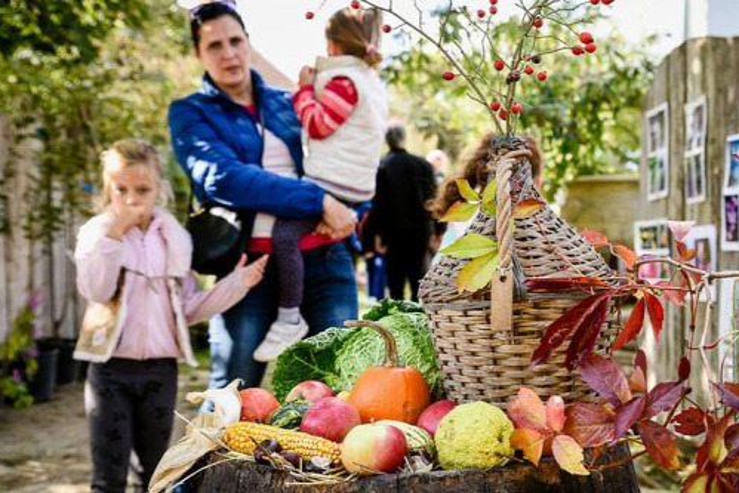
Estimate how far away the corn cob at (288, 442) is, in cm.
159.3
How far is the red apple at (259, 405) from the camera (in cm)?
182.5
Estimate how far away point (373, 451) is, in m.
1.496
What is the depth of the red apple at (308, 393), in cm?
190.0
